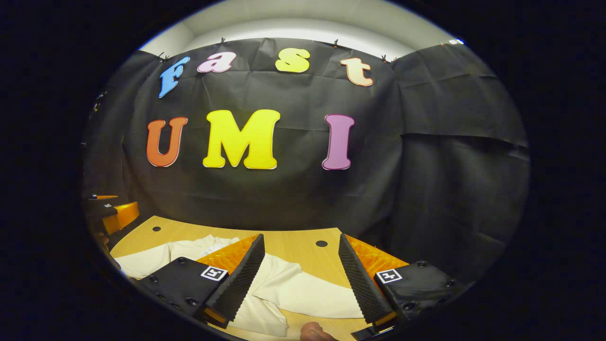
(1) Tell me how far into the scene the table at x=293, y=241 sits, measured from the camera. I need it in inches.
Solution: 25.7
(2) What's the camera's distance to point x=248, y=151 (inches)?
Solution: 25.7
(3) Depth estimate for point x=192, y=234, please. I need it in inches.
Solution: 21.8
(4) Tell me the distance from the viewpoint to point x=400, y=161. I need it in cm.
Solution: 78.1
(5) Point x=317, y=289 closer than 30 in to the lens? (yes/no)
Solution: Yes
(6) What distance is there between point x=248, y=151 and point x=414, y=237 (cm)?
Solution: 98.7
